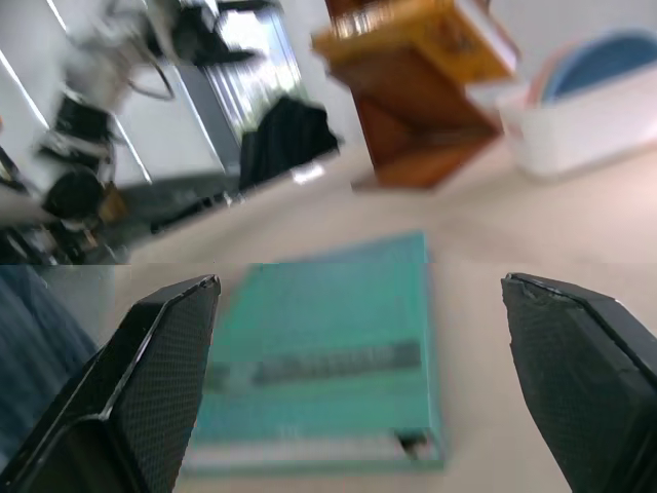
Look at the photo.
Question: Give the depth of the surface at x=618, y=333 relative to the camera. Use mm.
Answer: The camera is separated from the surface at x=618, y=333 by 65mm.

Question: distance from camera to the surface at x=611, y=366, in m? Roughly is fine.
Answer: The camera sees the surface at x=611, y=366 at a depth of 0.06m.

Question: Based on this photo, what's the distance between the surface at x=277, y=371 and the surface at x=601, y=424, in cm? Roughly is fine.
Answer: As the crow flies, the surface at x=277, y=371 to the surface at x=601, y=424 is 21cm.

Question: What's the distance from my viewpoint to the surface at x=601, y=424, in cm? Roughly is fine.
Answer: From where the picture was taken, the surface at x=601, y=424 is about 6cm away.

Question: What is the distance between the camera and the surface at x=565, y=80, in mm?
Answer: The camera sees the surface at x=565, y=80 at a depth of 358mm.

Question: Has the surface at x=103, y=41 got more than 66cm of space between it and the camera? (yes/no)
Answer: no

